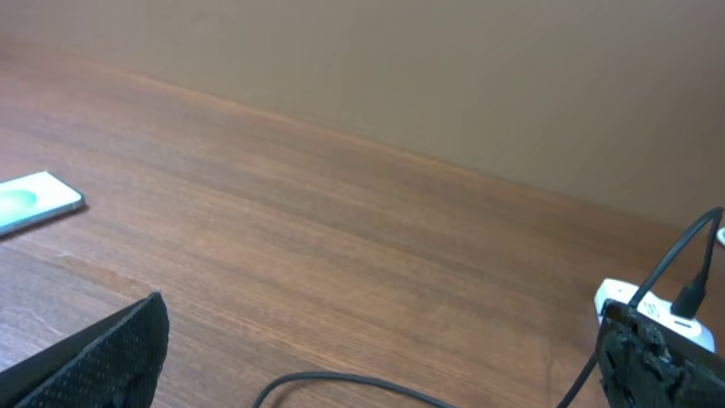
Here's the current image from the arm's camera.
1. The phone near (4,210): left or right of the hand?
A) right B) left
B)
2. How far in front of the tool tip does the phone near (4,210) sit along the approach axis, ignoring sideways offset?
A) 15.1 centimeters B) 9.5 centimeters C) 5.9 centimeters D) 24.0 centimeters
D)
